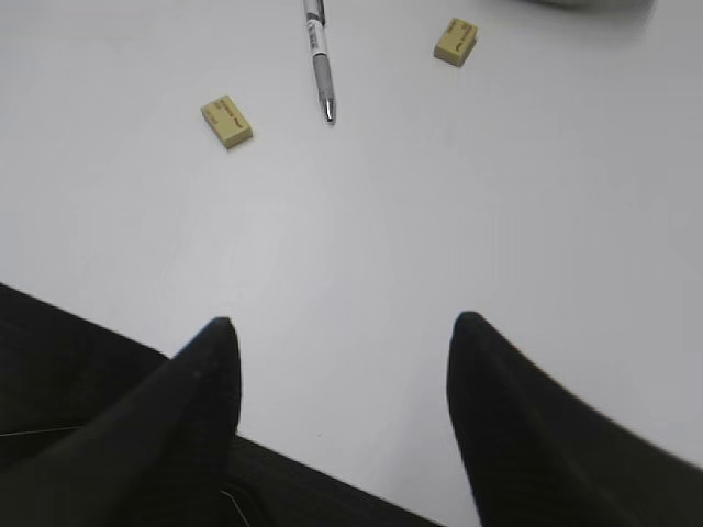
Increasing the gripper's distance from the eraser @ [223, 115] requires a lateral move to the right.
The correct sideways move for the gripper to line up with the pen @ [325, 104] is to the left.
